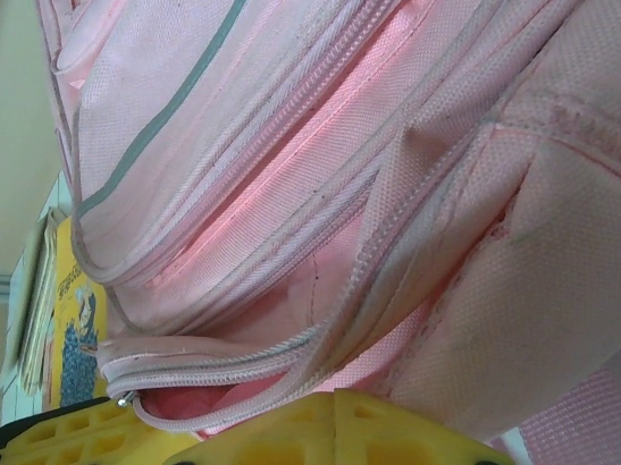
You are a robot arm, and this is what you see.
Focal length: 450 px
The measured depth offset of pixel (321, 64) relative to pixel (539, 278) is 5.0 centimetres.
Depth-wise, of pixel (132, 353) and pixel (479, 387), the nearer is pixel (479, 387).
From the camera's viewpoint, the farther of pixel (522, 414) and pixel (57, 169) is pixel (57, 169).
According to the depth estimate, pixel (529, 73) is 8.1 centimetres from the camera.
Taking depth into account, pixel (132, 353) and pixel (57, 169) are 56.6 centimetres apart.
